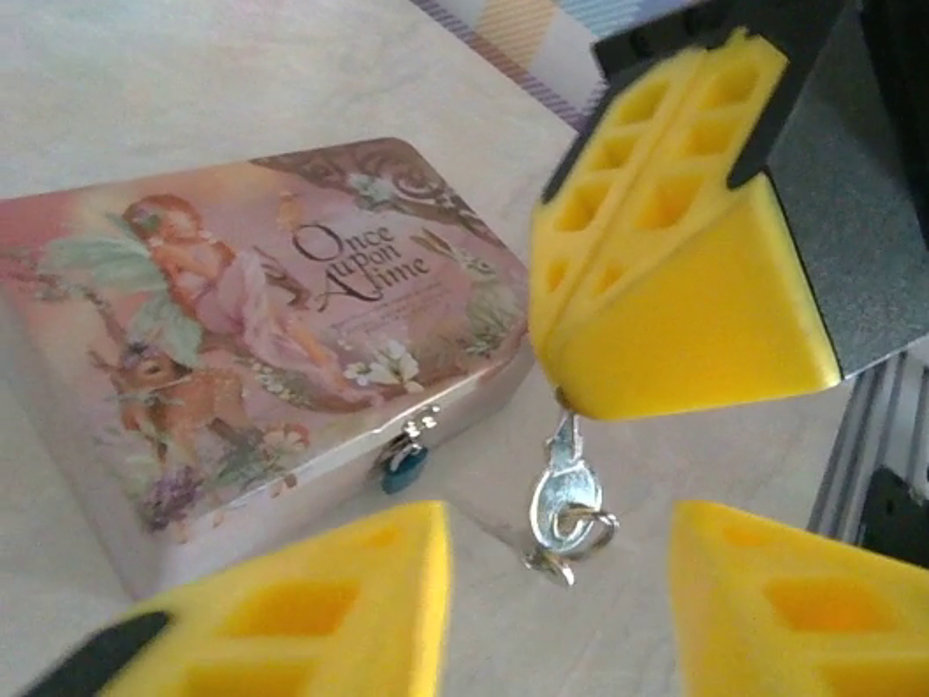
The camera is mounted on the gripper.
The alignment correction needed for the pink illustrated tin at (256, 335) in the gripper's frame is 5.3 in left and 3.5 in down.
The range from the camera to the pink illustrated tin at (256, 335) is 12.3 in.
